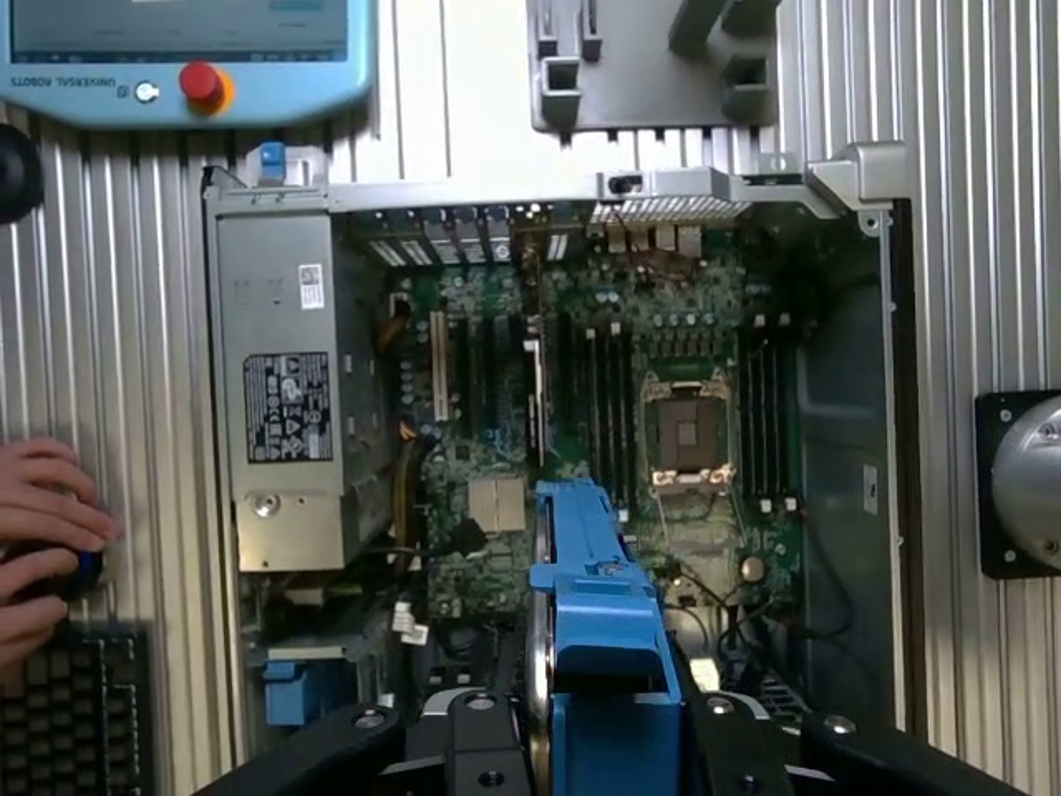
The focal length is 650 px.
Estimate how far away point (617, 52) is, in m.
0.539
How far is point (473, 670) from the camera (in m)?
0.509
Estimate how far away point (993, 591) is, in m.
0.560
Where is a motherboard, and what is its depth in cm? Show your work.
Location: (632, 364)
Edges: (401, 432), (793, 415)
Size in the image = sqrt((793 - 401)**2 + (432 - 415)**2) = 392 px
True size ~ 31.6 cm
Depth = focal length * true size / size in the image = 650 * 31.6 / 392 = 52.4 cm
